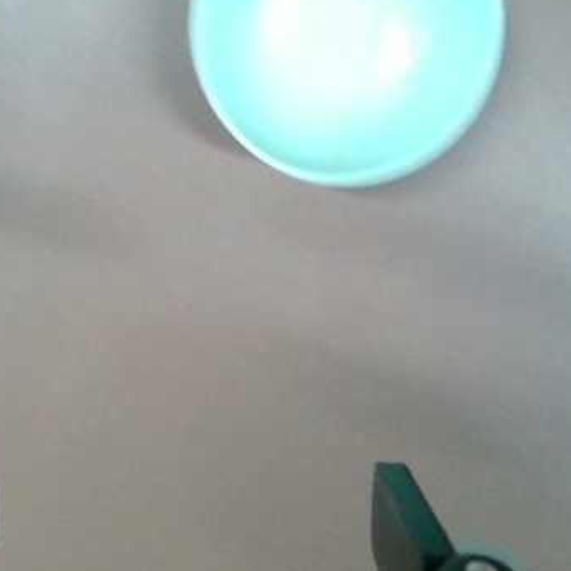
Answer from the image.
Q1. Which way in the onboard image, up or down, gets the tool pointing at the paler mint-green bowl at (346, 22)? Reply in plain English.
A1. Move the hand up.

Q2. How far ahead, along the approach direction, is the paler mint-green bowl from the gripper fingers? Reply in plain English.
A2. 178 mm in the pointing direction.

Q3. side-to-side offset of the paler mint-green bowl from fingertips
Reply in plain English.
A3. About 72 mm to the right.

